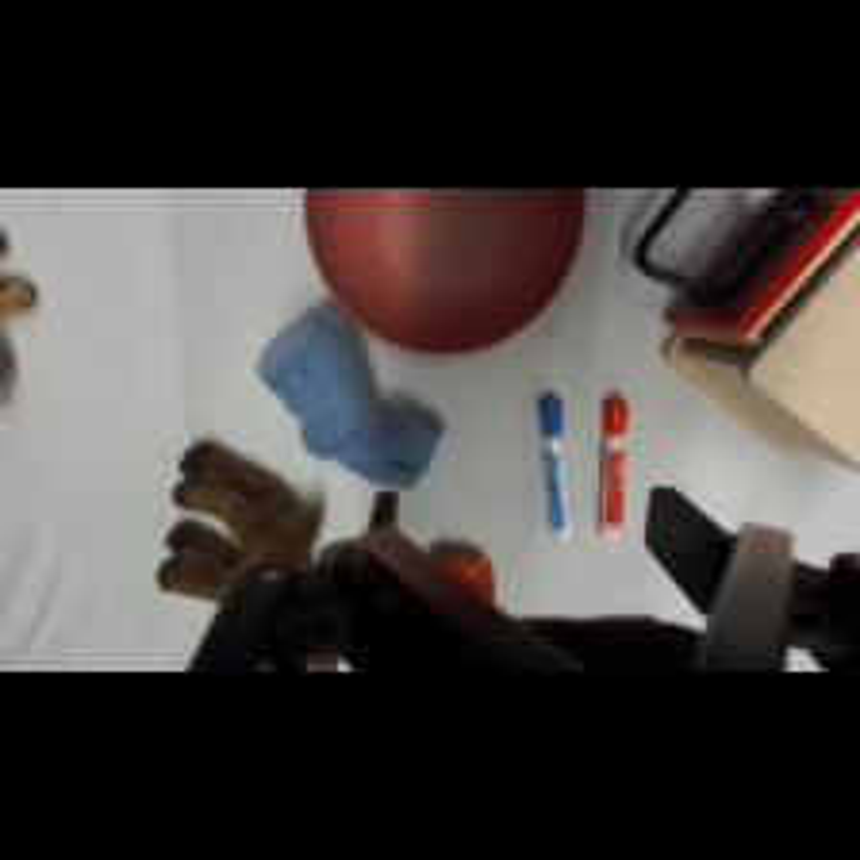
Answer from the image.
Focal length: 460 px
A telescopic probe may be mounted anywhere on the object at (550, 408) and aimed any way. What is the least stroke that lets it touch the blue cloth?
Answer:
77mm
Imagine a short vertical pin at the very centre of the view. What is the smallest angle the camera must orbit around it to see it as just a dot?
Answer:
15 deg
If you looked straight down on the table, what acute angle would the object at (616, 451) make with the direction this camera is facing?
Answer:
5 deg
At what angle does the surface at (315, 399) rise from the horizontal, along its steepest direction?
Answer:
19 deg
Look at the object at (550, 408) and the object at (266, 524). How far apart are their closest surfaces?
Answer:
187mm
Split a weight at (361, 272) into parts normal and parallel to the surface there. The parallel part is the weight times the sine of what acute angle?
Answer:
56 deg
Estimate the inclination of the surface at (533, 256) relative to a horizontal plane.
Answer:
56 deg
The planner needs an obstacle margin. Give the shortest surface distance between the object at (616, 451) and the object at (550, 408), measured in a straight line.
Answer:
24mm
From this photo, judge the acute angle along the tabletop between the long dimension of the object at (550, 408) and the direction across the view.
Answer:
82 deg
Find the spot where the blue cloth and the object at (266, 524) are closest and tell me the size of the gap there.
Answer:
50mm
